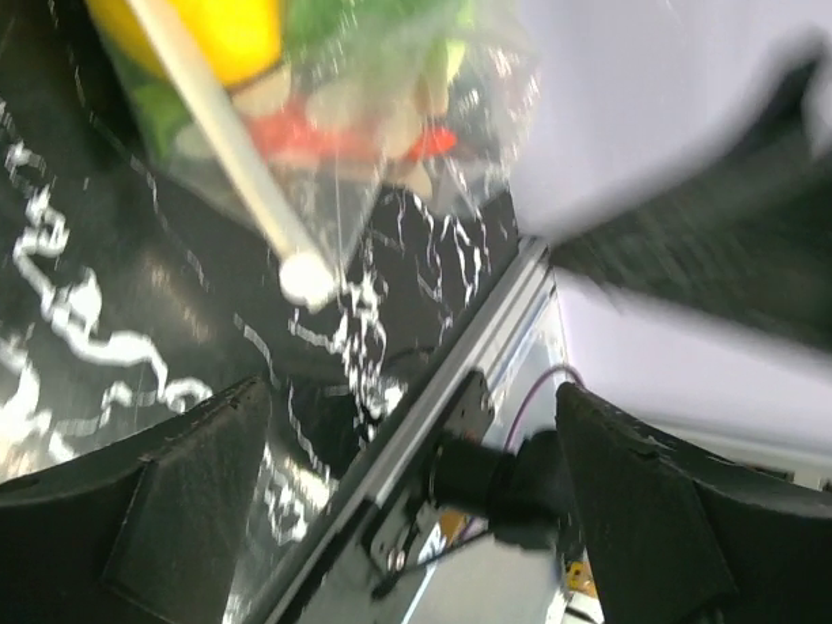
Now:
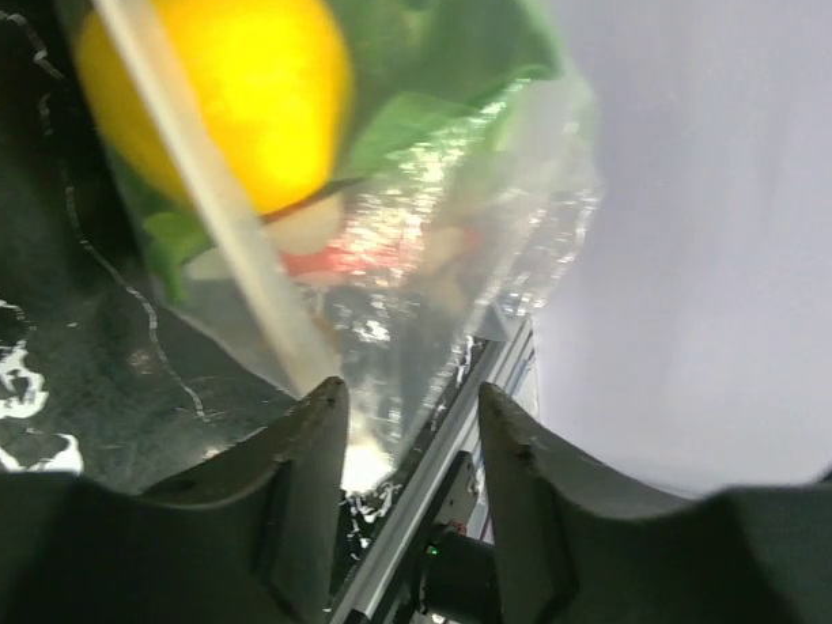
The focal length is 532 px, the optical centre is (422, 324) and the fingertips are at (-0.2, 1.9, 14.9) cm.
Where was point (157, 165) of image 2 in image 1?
[129, 29]
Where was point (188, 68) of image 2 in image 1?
out of view
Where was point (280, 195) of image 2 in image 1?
[235, 65]
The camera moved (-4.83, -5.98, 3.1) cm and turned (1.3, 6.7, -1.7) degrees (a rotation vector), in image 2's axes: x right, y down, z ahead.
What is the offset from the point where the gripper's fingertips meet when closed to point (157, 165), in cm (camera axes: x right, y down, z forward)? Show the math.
In image 1: (129, 29)
Lens distortion: small
Corrected for the turn = (129, 29) rotated by (-1.3, -6.7, 1.7) degrees = (56, 13)
Shift in y = 13 - 165 = -152 px
Pixels from centre = 13 - 324 = -311 px
Depth = (focal length * move down - pixels from centre * move ahead) / shift = (532 * (-5.98) - (-311) * 3.1) / (-152) = (-3181.36 - (-964.1)) / (-152) = -2217.26 / (-152) = 14.6 cm
Right of the camera = (x - centre x) * depth / focal length = (157 - 422) * 14.6 / 532 = -7.3 cm
Down from the camera = (y - centre y) * depth / focal length = (165 - 324) * 14.6 / 532 = -4.4 cm
From the fingertips = (right, down, depth) - fingertips = (-7.3, -4.4, 14.6) - (-0.2, 1.9, 14.9) = (-7.1, -6.3, -0.3) cm
Between the fingers? no
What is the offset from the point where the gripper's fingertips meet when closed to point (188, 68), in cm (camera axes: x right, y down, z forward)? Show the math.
In image 1: out of view, so can't triangulate
Depth by eye: about 13.3 cm
Right of the camera = (x - centre x) * depth / focal length = (188 - 422) * 13.3 / 532 = -5.9 cm
Down from the camera = (y - centre y) * depth / focal length = (68 - 324) * 13.3 / 532 = -6.4 cm
From the fingertips = (right, down, depth) - fingertips = (-5.9, -6.4, 13.3) - (-0.2, 1.9, 14.9) = (-5.7, -8.3, -1.6) cm
Between the fingers? no
